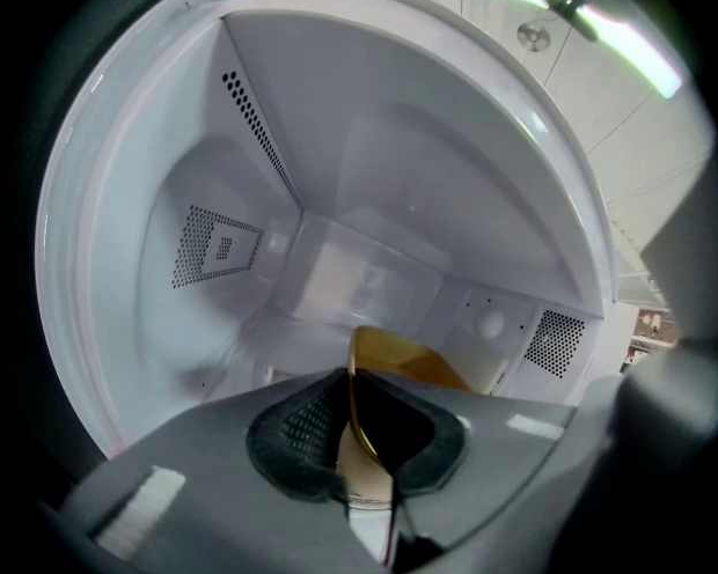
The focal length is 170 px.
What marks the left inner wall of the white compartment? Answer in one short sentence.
It has groups of small dark holes, some arranged in a four-sided pattern.
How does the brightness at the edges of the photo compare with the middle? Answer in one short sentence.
The edges are mostly darker than the middle, with black areas at the left and lower right, though a bright light shows at the top right.
Give the depth of the gold container at pixel (416, 361) relative to the camera.
Roughly 18.4cm
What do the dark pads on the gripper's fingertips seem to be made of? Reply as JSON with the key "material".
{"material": "rubber or a similar soft plastic"}
I'd like to know which is nearer the camera: pixel (225, 223) or pixel (459, 351).
Pixel (225, 223)
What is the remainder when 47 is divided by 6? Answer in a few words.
The remainder is 5.
I'm trying to tell which is farther from the camera, pixel (197, 311) or pixel (247, 142).
Pixel (197, 311)
